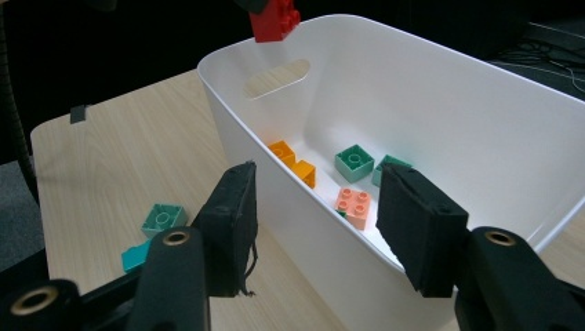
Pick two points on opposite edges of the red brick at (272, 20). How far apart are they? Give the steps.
Real span ≈ 3.1 cm
Opposite edges: (251, 25), (299, 15)
Apparent span = √((299 - 251)² + (25 - 15)²) = 49 px
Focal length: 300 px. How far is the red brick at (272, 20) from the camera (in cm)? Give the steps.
Depth = focal length × real span / apparent span = 300 × 3.1 / 49 = 19.0 cm
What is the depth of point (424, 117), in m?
0.292
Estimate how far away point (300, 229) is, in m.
0.199
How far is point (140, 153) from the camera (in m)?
0.396
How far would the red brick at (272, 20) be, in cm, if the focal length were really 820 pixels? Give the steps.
Depth = focal length × real span / apparent span = 820 × 3.1 / 49 = 51.9 cm
